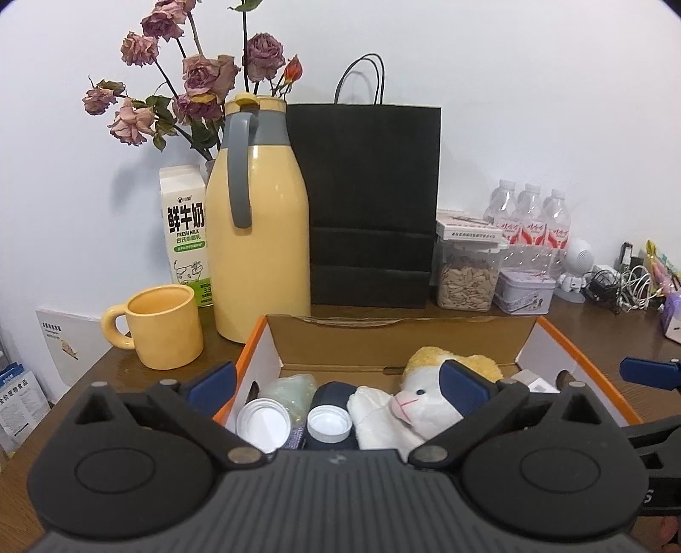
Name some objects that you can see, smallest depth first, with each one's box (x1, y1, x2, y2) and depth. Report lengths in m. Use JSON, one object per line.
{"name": "white bottle cap", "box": [307, 405, 352, 444], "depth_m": 0.194}
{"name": "white bottle cap", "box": [236, 398, 292, 454], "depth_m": 0.209}
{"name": "plush toy", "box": [347, 347, 503, 461], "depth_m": 0.222}
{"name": "dried rose", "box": [283, 55, 303, 84], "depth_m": 0.317}
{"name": "dried rose", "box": [120, 31, 159, 66], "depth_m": 0.319}
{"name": "dried rose", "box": [183, 54, 240, 102], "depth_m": 0.320}
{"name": "yellow mug", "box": [100, 285, 203, 370], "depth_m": 0.321}
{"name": "dried rose", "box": [246, 33, 285, 83], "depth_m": 0.332}
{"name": "dried rose", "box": [109, 97, 155, 146], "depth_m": 0.333}
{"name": "yellow thermos jug", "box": [206, 93, 310, 343], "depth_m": 0.341}
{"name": "orange cardboard box", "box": [214, 315, 642, 431], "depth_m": 0.349}
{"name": "dried rose", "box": [83, 88, 117, 115], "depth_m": 0.353}
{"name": "dried rose", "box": [172, 94, 222, 124], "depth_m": 0.356}
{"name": "milk carton", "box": [159, 165, 212, 307], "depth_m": 0.427}
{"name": "black paper bag", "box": [287, 103, 441, 307], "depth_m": 0.462}
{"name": "plastic water bottle", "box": [483, 180, 520, 244], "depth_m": 0.542}

